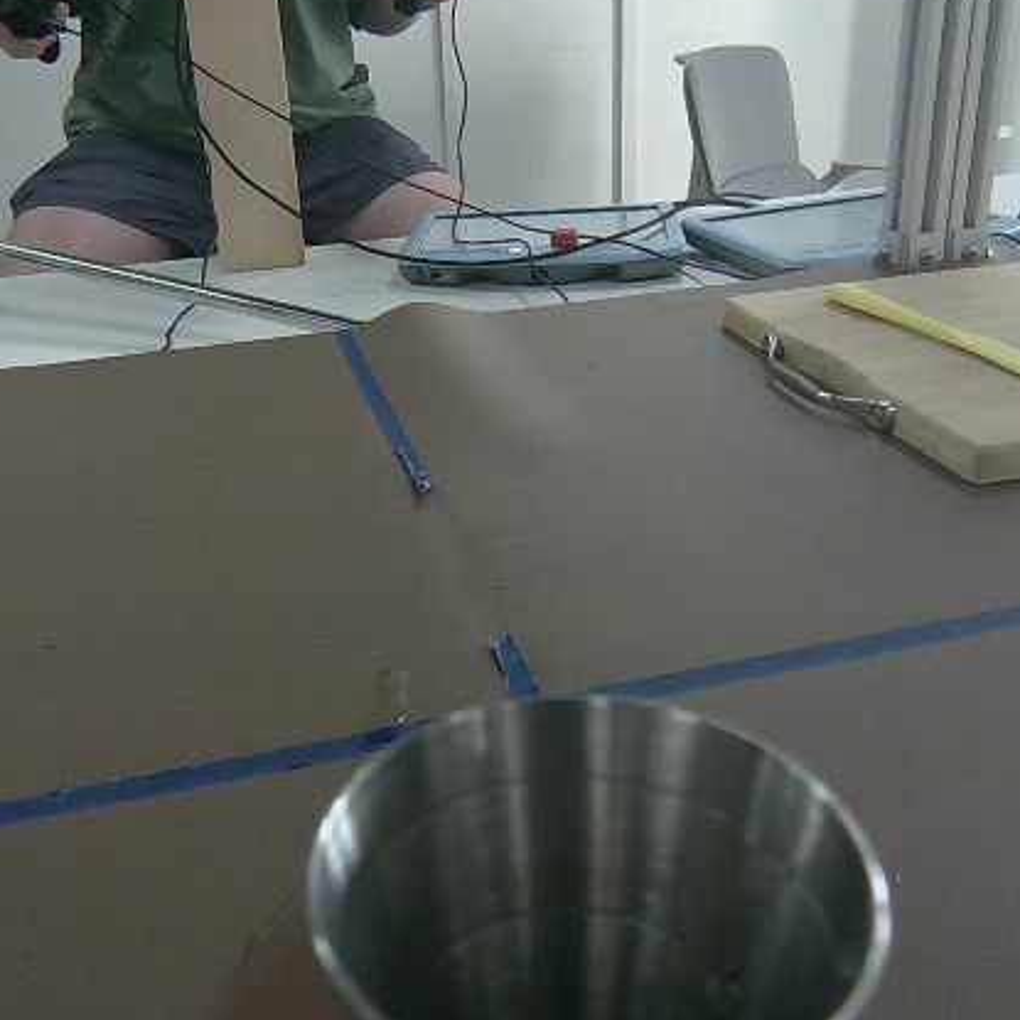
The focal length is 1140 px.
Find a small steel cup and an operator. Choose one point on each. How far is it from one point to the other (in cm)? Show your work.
Small steel cup: pixel (598, 881), depth ≈ 24.9 cm
Operator: pixel (119, 55), depth ≈ 150.8 cm
Offset across the image ≈ 78.0 cm
Depth offset = 150.8 − 24.9 = 125.9 cm
Total distance = √(offset across the image² + depth offset²) = √(78.0² + 125.9²) = 148.1 cm
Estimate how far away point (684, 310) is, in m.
0.700
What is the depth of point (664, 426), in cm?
53.4
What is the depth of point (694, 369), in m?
0.603
